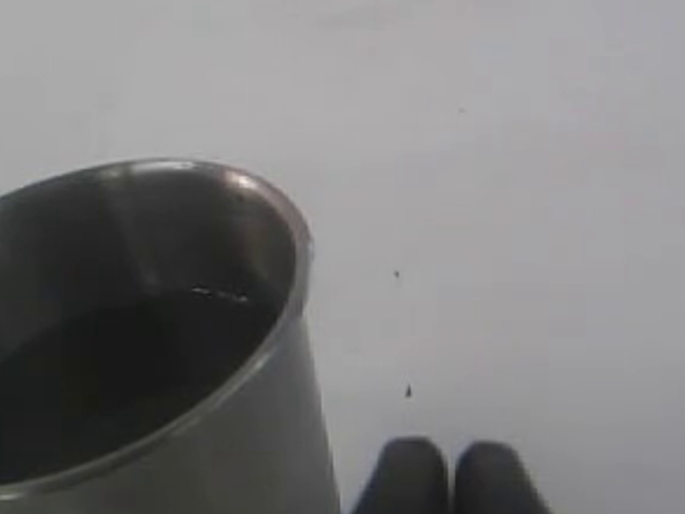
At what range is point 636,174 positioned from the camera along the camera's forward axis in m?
0.436

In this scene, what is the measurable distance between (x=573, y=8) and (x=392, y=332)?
0.765ft

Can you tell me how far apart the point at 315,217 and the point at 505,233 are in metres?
0.078

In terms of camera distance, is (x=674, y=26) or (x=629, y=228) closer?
(x=629, y=228)

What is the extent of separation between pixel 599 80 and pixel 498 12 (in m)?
0.085

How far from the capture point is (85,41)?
0.619m

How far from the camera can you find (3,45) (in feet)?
2.076

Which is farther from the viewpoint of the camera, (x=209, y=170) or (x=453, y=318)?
(x=453, y=318)

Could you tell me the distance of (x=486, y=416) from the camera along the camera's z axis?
0.354m

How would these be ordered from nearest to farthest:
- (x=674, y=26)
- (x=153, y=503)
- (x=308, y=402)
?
1. (x=153, y=503)
2. (x=308, y=402)
3. (x=674, y=26)

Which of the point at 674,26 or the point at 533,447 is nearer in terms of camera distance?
the point at 533,447

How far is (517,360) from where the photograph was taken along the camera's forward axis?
372 mm

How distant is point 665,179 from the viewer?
1.415ft

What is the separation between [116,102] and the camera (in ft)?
1.841

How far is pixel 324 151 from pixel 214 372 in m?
0.248

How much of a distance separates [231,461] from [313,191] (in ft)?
0.911

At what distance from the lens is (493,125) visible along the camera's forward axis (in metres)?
0.483

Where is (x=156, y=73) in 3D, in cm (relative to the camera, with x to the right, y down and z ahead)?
(-9.1, -9.0, 57.5)

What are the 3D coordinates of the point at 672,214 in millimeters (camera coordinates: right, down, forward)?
(120, -15, 413)

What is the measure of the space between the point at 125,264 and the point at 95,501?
0.081 meters

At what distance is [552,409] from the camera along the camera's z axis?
1.153 ft

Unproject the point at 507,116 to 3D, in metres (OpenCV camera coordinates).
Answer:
(0.070, -0.060, 0.488)

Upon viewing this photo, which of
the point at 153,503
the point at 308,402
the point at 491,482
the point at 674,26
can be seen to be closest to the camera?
the point at 491,482
